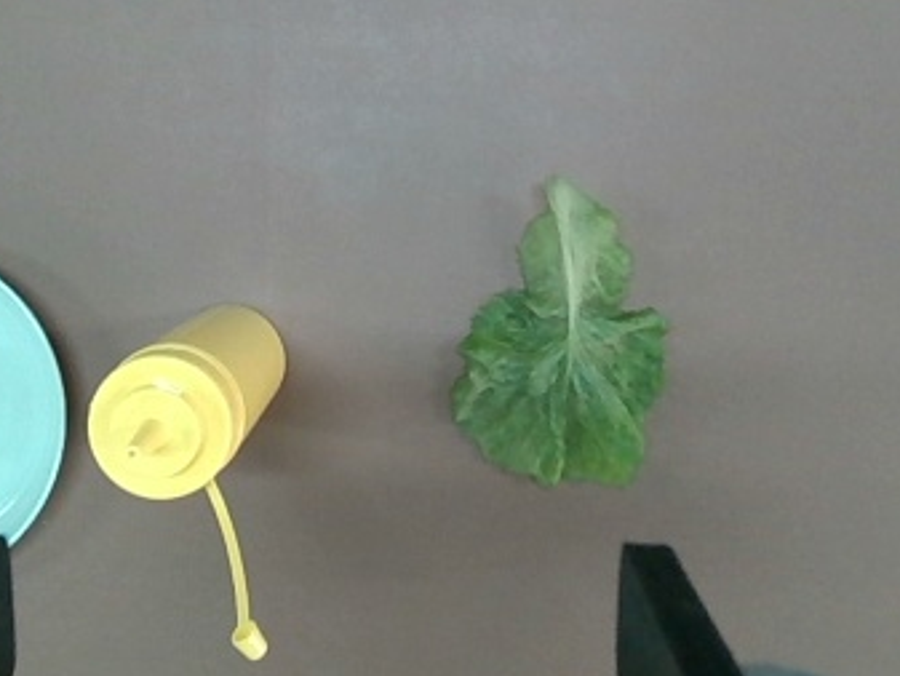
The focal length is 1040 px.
Q: With the camera turned upside down around its lens axis, which side of the leaf would the yellow squeeze bottle located at column 177, row 410 be on, right or left?
A: Right.
Q: To move the view from the yellow squeeze bottle located at column 177, row 410 over to the leaf, should the frame pan left or right?
A: Right.
